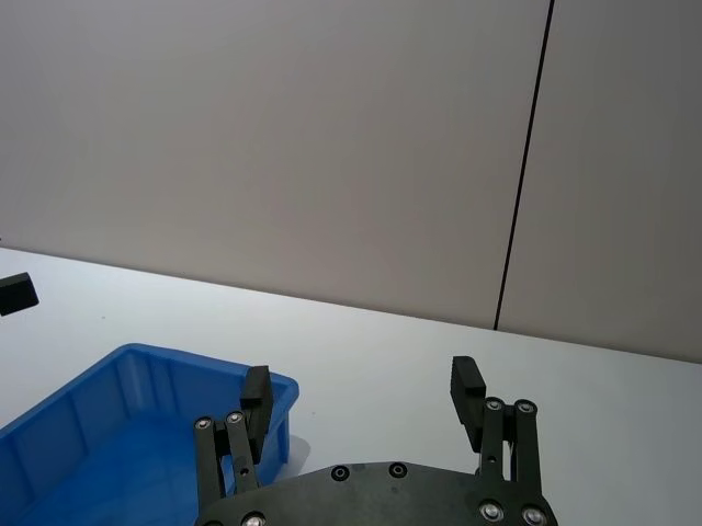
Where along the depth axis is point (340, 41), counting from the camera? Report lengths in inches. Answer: 19.6
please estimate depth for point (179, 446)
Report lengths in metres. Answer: 0.376
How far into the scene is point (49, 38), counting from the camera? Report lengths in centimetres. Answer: 59.6
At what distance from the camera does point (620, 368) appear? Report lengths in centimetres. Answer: 49.5
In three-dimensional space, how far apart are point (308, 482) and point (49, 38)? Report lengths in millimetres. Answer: 737
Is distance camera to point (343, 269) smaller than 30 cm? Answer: no
